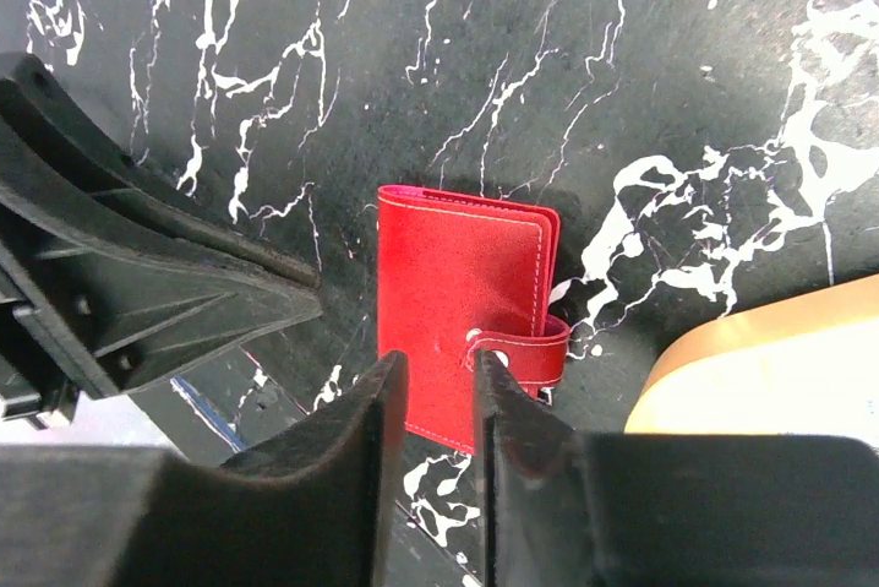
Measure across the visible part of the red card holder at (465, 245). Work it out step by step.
Real size ≈ 7.6 cm
Edge pixels: (377, 319), (557, 319)
Size in pixels = 557 − 377 = 180 px
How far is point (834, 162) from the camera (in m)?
0.15
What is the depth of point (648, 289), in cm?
18.8
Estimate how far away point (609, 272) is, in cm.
19.3
